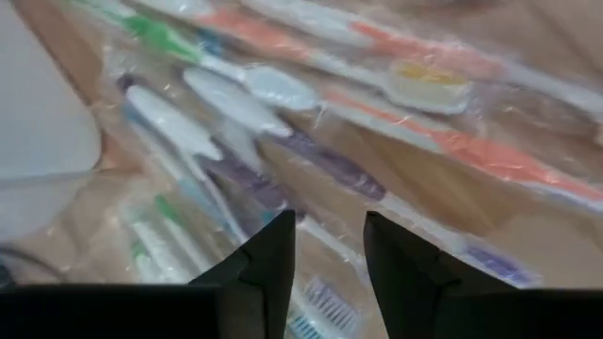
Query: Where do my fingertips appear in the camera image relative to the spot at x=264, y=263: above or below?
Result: Above
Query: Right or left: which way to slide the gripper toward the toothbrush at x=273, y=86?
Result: Left
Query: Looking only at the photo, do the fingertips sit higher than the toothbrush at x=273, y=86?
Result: No
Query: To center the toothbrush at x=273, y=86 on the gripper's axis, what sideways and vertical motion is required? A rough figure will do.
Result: 2 centimeters to the left, 4 centimeters up
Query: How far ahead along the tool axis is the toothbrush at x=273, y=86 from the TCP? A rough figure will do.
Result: 4 centimeters
